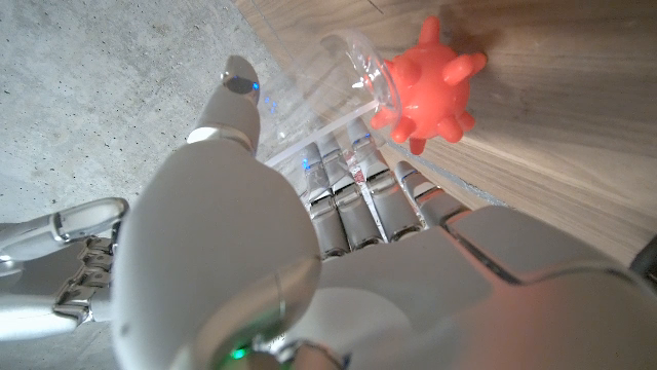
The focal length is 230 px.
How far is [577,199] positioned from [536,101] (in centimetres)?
7.3

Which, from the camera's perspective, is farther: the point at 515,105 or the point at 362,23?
the point at 362,23

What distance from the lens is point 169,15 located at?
572mm

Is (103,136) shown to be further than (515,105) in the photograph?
Yes

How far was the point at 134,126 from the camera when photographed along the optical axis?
0.64 m

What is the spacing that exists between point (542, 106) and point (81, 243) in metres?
0.36

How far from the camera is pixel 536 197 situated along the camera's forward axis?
0.18 meters

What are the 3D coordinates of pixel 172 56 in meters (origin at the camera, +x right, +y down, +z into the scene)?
(-0.399, -0.329, 0.606)

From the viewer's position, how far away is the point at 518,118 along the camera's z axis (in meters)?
0.14

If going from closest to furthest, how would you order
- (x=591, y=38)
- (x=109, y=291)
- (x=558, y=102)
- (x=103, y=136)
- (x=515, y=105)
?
(x=591, y=38), (x=558, y=102), (x=515, y=105), (x=109, y=291), (x=103, y=136)

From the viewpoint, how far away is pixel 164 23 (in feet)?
1.88

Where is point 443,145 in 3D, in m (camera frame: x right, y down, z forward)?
(0.124, -0.043, 0.235)

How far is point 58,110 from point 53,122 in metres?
0.03

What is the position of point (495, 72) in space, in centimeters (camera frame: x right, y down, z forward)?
(9.8, -6.2, 13.0)

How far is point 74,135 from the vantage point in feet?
1.98

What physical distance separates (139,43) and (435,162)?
0.73 m

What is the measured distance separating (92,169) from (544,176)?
94.4cm

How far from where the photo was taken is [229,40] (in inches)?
25.03

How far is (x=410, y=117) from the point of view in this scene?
0.13 meters

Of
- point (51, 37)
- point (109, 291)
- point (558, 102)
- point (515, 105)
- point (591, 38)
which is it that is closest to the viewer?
point (591, 38)

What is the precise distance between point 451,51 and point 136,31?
0.75 metres

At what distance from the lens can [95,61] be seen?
1.833 ft

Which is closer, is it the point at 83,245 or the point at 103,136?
the point at 83,245
